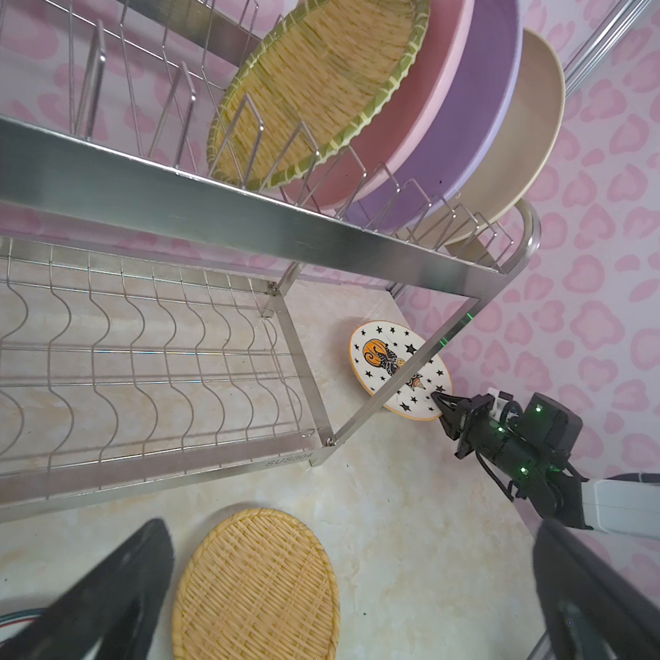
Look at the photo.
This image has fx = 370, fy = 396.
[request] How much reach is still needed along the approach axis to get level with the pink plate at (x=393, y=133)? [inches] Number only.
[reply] 7.2
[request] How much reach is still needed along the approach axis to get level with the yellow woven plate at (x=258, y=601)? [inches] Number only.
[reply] 6.4
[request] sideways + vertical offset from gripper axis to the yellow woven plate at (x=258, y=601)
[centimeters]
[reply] left by 9.7; down by 32.7
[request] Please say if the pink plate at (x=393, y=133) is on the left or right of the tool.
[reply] right
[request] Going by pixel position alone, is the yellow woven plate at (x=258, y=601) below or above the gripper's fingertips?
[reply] below
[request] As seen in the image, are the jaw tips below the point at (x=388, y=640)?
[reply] no
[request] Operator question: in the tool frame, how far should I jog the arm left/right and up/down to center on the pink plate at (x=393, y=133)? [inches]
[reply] right by 1.0; up by 3.4
